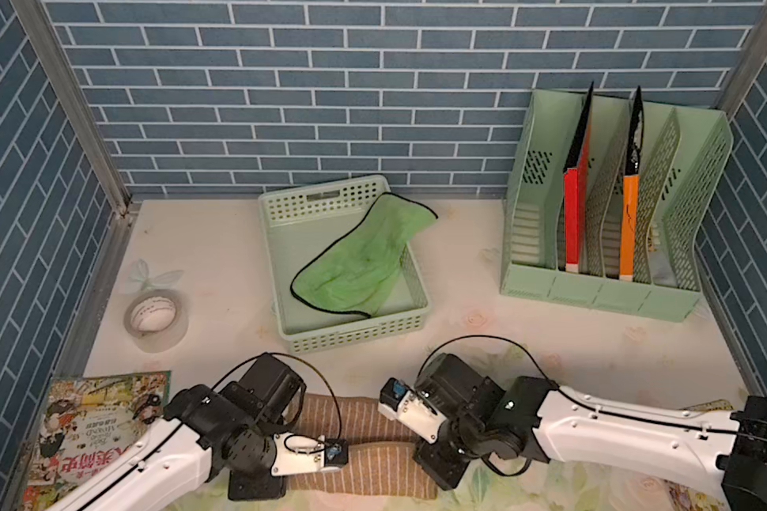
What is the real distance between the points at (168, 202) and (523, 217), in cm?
75.7
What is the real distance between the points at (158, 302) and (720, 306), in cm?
105.2
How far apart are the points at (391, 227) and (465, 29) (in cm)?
36.6
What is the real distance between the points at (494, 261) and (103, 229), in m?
0.816
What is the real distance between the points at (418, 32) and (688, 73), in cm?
49.8
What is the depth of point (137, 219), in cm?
120.6
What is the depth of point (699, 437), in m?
0.487
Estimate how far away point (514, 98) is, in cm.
105.4
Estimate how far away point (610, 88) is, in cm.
106.8
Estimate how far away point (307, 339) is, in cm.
95.2
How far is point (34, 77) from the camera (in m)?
0.972
